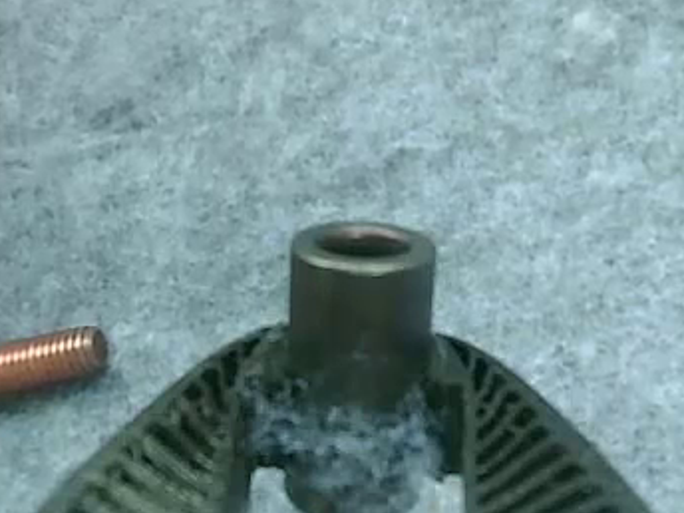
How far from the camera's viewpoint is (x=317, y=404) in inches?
4.29

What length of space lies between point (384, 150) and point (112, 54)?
64 mm

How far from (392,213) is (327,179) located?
1.5 cm

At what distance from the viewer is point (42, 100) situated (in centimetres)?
19.2

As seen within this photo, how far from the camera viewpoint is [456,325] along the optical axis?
0.526ft

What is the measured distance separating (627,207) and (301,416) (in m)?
0.08

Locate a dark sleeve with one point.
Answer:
[362, 291]

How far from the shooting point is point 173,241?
178mm

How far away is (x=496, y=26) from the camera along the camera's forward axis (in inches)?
6.60

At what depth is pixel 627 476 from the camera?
0.15 m

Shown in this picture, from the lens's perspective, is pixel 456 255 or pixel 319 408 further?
pixel 456 255

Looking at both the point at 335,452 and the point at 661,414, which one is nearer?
the point at 335,452

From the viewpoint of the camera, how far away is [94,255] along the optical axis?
0.599 ft

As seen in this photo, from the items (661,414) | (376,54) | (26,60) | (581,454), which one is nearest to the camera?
(581,454)

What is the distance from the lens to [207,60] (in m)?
0.18

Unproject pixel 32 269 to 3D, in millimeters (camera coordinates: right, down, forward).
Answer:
(-62, 2, 186)

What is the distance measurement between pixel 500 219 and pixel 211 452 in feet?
0.26

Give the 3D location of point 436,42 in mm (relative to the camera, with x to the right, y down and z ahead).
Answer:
(18, -41, 170)
